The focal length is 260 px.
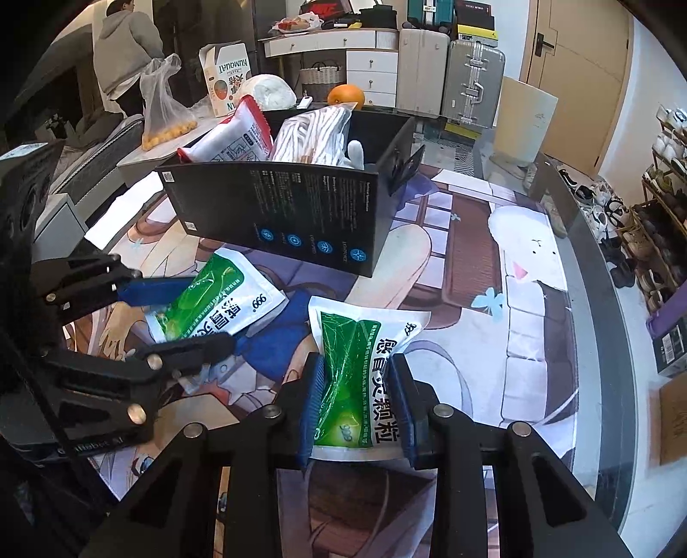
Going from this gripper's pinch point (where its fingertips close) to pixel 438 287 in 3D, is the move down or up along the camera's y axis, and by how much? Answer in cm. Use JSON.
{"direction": "up", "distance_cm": 4.3}

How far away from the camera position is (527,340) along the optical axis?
0.142 meters

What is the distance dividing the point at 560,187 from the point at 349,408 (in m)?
0.414

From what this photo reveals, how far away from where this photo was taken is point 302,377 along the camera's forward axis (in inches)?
3.89

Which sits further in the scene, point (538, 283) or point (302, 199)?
point (538, 283)

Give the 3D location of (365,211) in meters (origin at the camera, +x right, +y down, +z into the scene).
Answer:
(0.005, -0.043, 0.129)

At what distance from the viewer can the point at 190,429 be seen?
0.064 metres

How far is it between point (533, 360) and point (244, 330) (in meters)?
0.177

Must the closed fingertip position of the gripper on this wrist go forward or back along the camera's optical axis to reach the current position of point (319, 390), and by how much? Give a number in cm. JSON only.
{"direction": "back", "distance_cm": 2.5}

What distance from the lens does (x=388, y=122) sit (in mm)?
183

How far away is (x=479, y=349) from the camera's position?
140 mm

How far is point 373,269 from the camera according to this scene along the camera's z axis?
0.557 feet

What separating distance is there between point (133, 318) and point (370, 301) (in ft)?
0.598

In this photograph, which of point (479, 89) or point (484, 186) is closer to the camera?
point (484, 186)

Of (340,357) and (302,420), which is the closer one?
(302,420)

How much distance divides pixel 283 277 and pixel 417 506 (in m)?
0.157

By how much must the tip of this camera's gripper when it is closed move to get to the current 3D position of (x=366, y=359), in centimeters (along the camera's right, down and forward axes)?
(0.3, -0.8, -1.1)

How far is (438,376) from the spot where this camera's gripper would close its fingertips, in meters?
0.043

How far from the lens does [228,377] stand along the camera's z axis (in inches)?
5.11

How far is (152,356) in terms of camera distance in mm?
89

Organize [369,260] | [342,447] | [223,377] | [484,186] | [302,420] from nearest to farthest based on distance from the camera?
[302,420] → [342,447] → [223,377] → [369,260] → [484,186]

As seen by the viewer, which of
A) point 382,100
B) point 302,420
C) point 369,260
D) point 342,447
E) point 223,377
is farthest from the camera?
point 382,100

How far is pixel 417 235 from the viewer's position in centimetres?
19.5

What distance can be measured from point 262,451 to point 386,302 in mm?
115

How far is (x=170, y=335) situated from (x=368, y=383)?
0.120m

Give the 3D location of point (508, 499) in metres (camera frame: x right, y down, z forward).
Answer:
(0.042, 0.056, 0.048)

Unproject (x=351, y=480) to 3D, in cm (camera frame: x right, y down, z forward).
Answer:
(-0.3, 8.5, 10.1)
